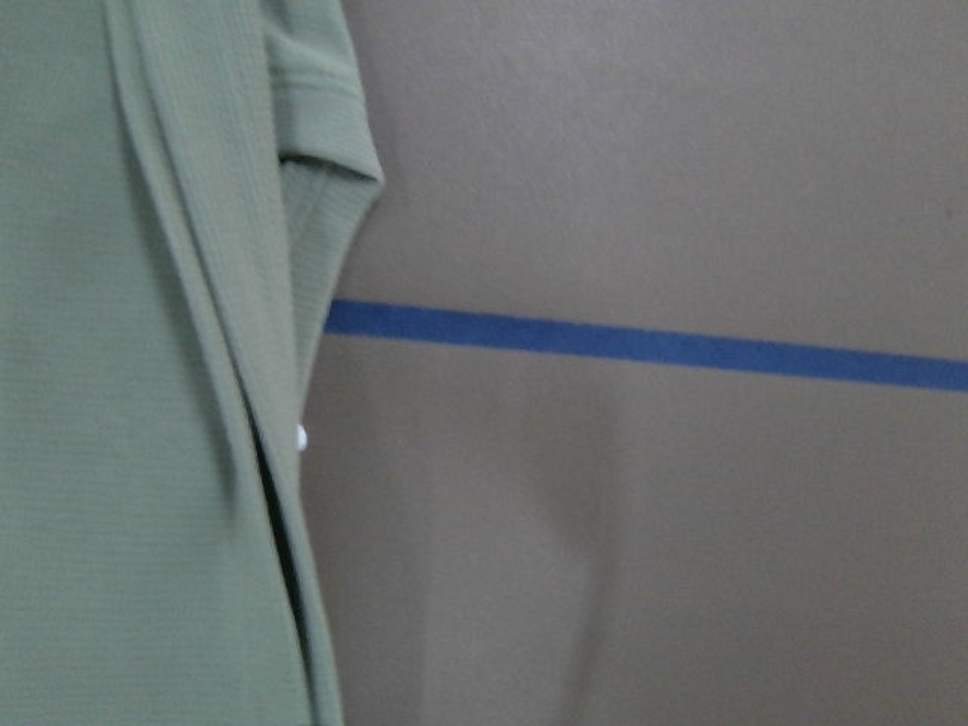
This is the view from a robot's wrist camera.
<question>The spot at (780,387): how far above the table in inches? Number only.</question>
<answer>0.0</answer>
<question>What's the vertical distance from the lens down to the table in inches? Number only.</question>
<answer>7.9</answer>
